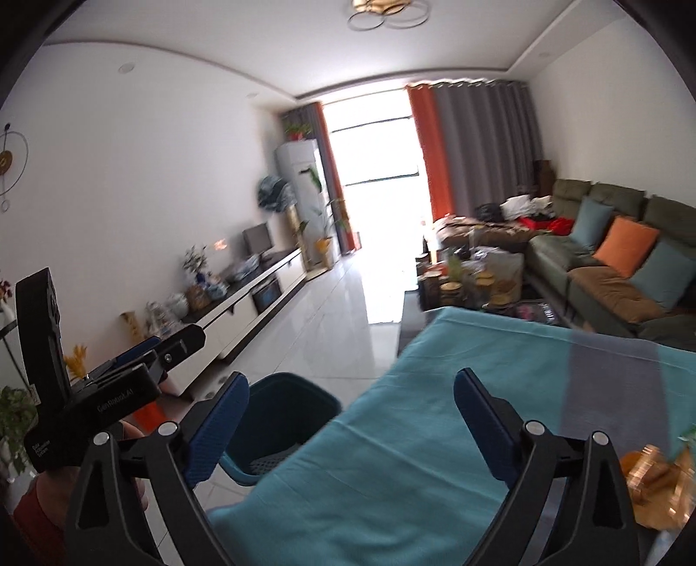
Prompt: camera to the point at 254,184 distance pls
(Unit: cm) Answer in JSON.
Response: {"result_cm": 280}

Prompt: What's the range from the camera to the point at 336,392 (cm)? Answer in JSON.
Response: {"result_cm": 138}

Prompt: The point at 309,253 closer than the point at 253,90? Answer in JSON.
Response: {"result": false}

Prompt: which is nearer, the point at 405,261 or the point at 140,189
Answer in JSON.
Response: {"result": "point at 140,189"}

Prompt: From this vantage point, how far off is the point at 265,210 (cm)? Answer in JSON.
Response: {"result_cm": 301}

